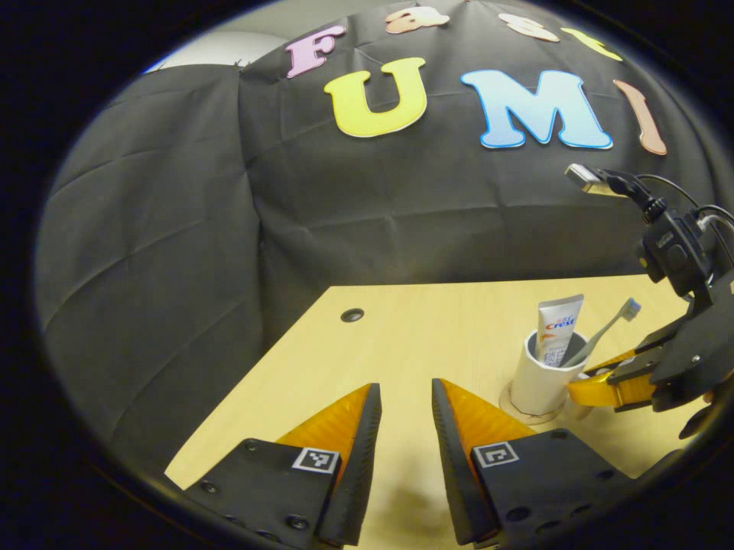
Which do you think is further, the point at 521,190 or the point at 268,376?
the point at 521,190

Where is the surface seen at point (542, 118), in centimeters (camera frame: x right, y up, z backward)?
(47.0, 51.7, -40.1)

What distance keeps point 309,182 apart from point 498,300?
27.10 inches

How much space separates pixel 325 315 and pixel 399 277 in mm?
310

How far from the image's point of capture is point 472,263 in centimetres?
65.5

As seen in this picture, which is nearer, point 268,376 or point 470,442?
point 470,442

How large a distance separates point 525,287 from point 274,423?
0.597m

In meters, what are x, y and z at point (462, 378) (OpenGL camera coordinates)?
(0.137, -0.176, -0.309)

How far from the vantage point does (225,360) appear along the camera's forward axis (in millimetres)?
731

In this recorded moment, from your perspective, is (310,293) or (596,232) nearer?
(596,232)

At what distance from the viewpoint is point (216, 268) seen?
0.728m

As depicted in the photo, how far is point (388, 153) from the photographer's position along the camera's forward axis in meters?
0.629

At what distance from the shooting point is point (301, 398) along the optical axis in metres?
0.333

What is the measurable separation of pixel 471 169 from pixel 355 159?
34.3 centimetres

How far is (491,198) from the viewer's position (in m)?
0.575

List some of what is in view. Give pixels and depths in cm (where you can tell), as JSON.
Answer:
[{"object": "light wood-grain tabletop", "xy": [397, 336], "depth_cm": 43.8}, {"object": "black cloth wall", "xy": [160, 229]}]

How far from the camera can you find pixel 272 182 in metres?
0.777

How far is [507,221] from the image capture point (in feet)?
1.875
